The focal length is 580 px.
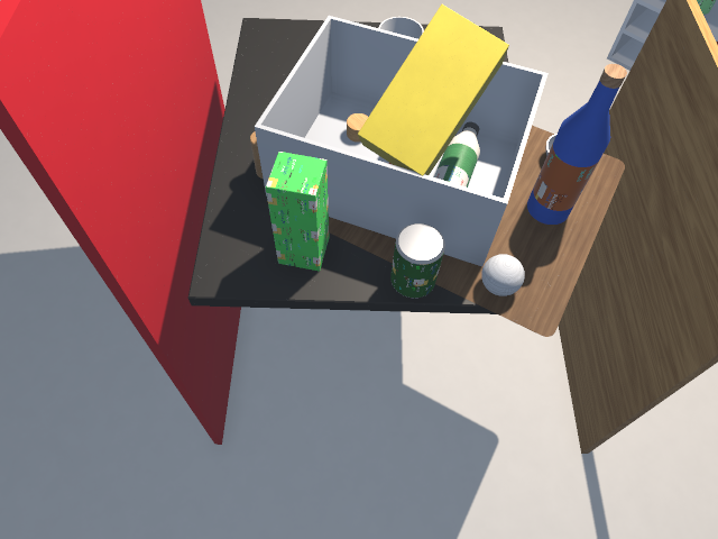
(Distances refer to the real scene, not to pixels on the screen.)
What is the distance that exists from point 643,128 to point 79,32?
119.0cm

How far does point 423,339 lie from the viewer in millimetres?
1826

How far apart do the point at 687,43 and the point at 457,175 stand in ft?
2.01

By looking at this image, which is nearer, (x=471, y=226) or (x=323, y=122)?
(x=471, y=226)

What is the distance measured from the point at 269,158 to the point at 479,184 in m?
0.39

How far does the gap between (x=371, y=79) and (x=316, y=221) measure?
0.41 meters

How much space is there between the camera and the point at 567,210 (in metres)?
0.99

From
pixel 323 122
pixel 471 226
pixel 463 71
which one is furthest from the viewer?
pixel 323 122

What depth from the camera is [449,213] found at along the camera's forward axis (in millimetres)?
894

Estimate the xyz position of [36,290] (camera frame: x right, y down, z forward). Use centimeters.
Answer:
(-104.5, 6.7, 188.1)

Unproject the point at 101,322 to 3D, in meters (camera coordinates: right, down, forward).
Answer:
(-0.810, 0.168, 1.826)

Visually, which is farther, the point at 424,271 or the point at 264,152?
the point at 264,152

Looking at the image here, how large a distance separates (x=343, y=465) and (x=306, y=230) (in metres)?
0.96

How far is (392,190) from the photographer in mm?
898

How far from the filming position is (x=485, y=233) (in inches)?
35.42

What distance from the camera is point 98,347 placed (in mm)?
1782

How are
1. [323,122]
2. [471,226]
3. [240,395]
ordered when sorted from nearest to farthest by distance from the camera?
[471,226] < [323,122] < [240,395]

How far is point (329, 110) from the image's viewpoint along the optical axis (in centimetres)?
115.4

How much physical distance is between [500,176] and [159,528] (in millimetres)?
1239

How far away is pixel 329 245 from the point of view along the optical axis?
38.92 inches

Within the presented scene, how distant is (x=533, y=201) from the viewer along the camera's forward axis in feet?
3.32

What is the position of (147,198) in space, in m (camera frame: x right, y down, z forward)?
(-0.359, -0.121, 0.986)

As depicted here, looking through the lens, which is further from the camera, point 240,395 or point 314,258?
point 240,395
